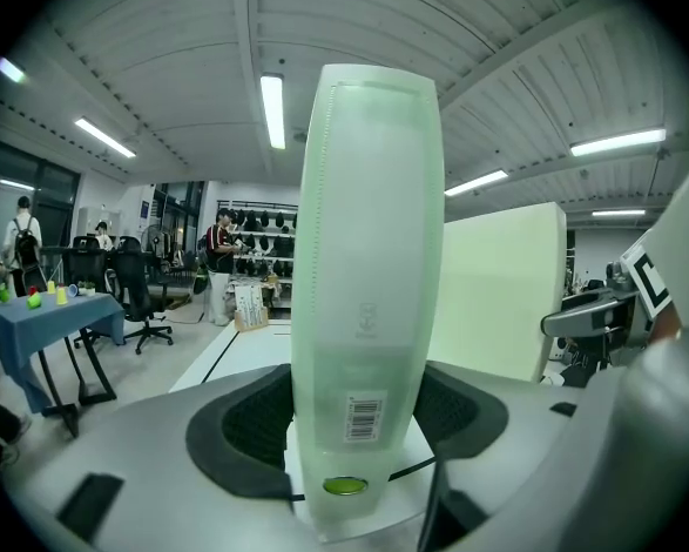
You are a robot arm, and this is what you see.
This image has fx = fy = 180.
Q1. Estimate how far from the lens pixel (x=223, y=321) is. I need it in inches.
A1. About 89.3 in from the camera.

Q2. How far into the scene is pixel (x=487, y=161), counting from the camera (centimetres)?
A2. I'd estimate 211.7 cm.

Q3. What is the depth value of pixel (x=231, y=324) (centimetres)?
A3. Around 50.1 cm.

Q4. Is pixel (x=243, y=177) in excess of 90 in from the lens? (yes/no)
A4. yes

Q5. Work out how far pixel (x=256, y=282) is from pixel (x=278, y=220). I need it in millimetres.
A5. Roughly 1165 mm in a straight line.

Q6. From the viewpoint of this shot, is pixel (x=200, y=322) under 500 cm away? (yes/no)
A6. yes

